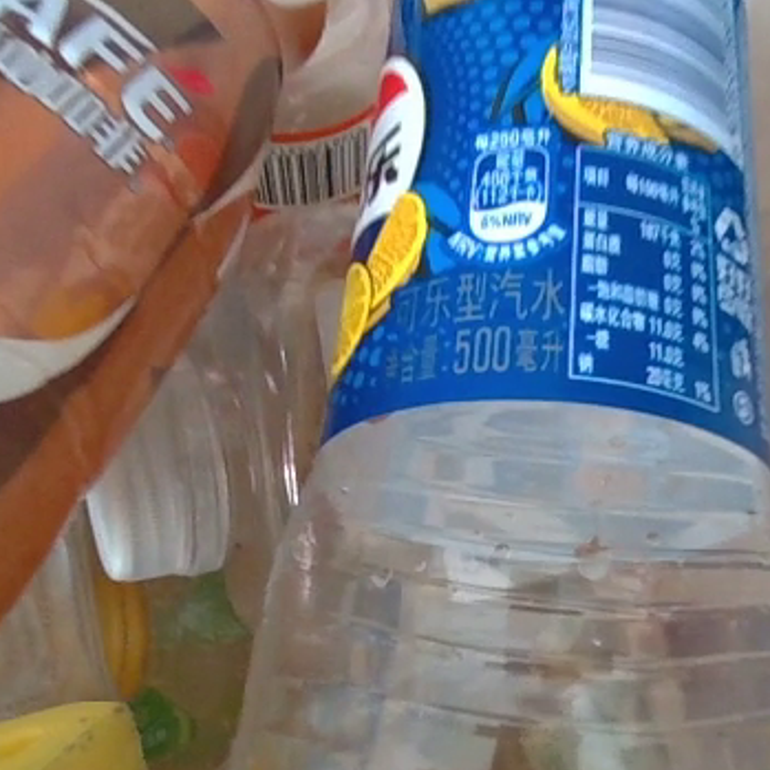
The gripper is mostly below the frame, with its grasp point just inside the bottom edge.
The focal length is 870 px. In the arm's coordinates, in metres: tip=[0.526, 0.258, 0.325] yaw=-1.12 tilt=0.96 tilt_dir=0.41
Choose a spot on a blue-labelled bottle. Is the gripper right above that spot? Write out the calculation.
Blue-labelled bottle: at (550, 239)
Where the gripper would land: (500, 746)
Gap right in the picture ≈ 0.004 m
Gap up in the picture ≈ 0.052 m
Picture right, in the arm's axes = (cos(yaw), sin(yaw)) = (cos(-1.12), sin(-1.12)) = (0.436, -0.900)
Picture up, in the arm's axes = (-sin(yaw), cos(yaw)) = (0.900, 0.436)
Move = gap right × picture right + gap up × picture up = 0.004 × (0.436, -0.900) + 0.052 × (0.900, 0.436) = (0.049, 0.019) m
Goal = tip + move = (0.526, 0.258) + (0.049, 0.019) = (0.575, 0.277) m
Length of the move = √(0.049² + 0.019²) = 0.053 m
Lined up (within 0.02 m)? 0.053 ≥ 0.02, so no
